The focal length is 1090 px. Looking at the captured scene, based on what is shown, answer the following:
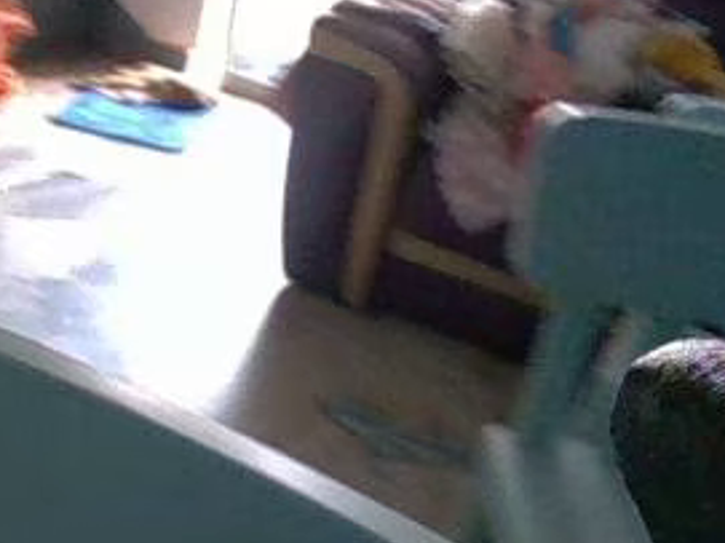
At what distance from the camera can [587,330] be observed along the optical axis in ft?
3.81

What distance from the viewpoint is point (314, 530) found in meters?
0.42

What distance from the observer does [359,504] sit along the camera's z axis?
0.43 meters

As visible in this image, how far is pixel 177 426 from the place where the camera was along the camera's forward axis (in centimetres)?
43.8

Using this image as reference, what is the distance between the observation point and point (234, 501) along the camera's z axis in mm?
431

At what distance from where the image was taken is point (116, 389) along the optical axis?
1.475 ft

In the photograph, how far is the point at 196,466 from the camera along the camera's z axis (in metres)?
0.43

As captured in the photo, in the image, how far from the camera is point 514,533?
1070 millimetres
